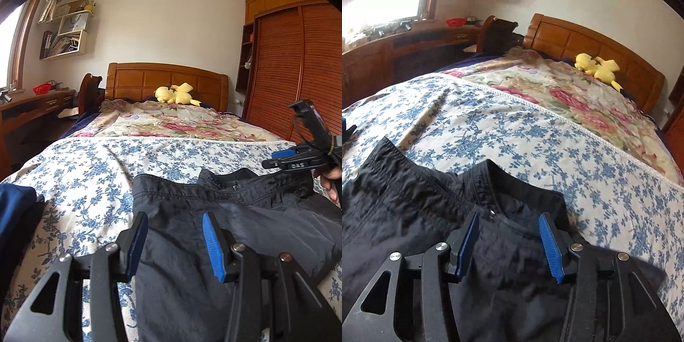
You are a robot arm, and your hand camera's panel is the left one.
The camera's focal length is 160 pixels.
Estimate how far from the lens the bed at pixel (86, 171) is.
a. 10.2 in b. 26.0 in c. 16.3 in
c
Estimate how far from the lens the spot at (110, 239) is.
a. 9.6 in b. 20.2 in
a
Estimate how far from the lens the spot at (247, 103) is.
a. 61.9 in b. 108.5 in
a
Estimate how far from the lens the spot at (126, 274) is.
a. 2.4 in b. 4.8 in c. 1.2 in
a
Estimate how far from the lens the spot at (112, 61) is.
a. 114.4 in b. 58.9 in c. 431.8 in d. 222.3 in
b
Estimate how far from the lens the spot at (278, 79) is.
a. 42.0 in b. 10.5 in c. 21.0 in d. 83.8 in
a
